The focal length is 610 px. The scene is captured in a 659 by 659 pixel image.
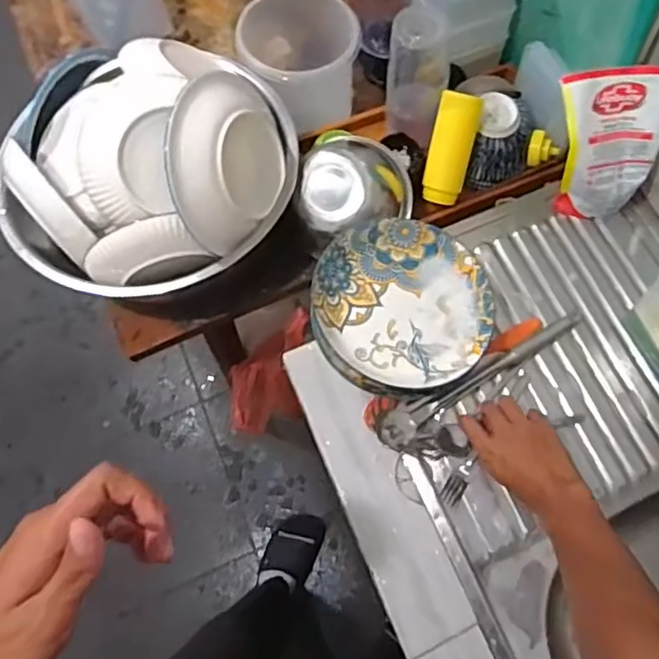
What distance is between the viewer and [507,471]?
65.9 cm

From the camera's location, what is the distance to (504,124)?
860 millimetres

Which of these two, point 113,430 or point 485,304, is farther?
point 113,430

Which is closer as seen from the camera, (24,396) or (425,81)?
(425,81)

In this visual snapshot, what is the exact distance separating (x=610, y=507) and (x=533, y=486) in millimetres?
177

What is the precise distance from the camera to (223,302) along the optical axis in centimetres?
91.6

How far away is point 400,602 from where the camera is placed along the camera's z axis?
0.700m

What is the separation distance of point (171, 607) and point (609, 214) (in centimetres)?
125.3

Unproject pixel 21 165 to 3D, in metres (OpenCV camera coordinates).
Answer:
(-0.355, -0.194, 0.762)

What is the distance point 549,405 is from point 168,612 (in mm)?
1075

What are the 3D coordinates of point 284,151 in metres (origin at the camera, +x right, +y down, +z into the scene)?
(-0.056, -0.243, 0.832)

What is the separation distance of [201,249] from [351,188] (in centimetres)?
20.7

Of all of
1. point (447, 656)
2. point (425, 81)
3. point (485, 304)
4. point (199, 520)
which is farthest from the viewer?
point (199, 520)

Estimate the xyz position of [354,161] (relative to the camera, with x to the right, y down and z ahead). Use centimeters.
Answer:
(3.8, -23.1, 83.1)

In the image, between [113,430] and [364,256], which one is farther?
[113,430]

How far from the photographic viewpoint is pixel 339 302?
75.0 cm

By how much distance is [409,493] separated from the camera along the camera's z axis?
73.5cm

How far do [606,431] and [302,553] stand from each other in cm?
87.9

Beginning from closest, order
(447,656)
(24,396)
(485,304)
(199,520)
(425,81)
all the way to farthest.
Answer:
(447,656) < (485,304) < (425,81) < (199,520) < (24,396)

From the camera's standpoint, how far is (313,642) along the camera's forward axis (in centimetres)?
142.5

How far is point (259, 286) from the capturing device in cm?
92.3

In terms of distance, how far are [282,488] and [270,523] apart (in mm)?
89

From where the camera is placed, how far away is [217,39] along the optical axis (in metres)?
1.091
